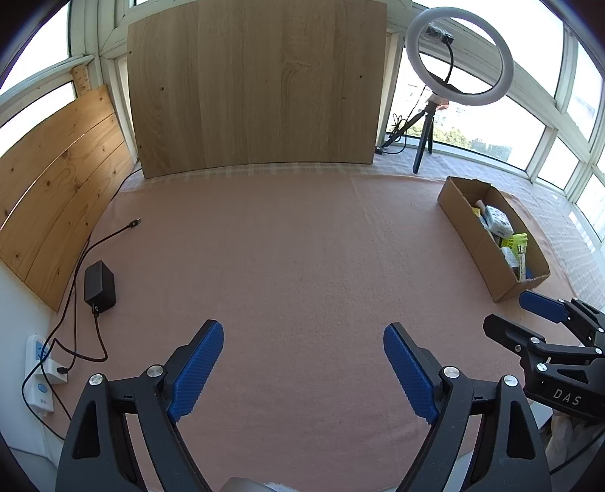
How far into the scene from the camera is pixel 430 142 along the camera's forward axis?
556 millimetres

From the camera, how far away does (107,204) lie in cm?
39.1

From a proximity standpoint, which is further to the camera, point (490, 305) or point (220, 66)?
point (220, 66)

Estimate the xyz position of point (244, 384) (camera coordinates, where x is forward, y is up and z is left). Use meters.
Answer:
(0.218, -0.136, 0.063)

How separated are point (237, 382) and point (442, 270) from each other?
1.088 ft

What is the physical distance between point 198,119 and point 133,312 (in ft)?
1.279

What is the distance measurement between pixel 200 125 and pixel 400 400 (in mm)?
578

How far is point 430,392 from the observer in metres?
0.062

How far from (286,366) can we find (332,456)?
0.115 metres

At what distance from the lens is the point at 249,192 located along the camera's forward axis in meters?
0.414

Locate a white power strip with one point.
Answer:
(38, 371)

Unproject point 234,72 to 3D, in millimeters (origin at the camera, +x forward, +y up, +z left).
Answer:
(335, 365, 136)

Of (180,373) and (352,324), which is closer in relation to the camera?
(180,373)

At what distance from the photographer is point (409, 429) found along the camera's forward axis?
0.609ft

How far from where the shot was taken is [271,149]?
462 mm

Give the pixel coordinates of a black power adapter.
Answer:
(99, 282)

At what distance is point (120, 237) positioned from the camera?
0.334 m

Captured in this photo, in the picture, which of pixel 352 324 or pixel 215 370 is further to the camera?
pixel 352 324

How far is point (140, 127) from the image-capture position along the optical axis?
1.194ft
